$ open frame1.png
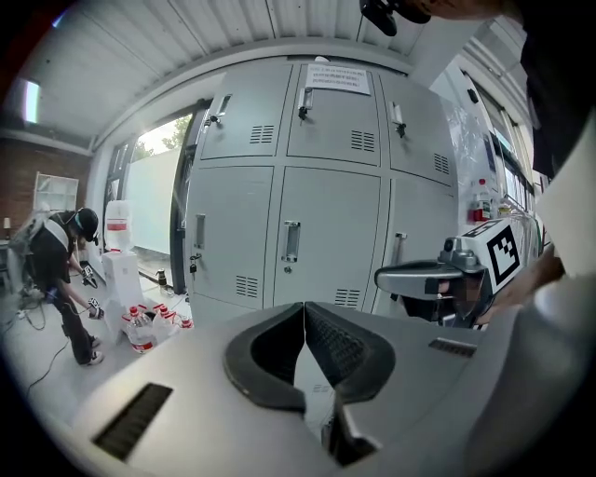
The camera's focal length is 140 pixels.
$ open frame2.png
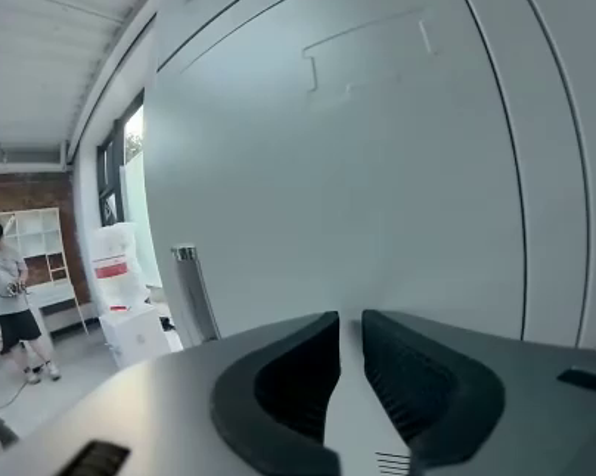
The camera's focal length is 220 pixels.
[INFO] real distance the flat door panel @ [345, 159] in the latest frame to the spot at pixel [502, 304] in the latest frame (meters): 0.094
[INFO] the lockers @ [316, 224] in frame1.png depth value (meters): 0.358
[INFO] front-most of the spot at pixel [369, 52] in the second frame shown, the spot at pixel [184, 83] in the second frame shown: spot at pixel [369, 52] in the second frame shown
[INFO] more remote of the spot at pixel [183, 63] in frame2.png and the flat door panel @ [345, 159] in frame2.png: spot at pixel [183, 63] in frame2.png
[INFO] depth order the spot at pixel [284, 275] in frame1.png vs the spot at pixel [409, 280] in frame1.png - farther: spot at pixel [284, 275] in frame1.png
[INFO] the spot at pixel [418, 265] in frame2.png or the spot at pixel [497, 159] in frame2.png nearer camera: spot at pixel [497, 159] in frame2.png
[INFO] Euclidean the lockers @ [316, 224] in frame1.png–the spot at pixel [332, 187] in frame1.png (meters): 0.103
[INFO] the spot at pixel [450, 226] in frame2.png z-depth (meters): 0.075
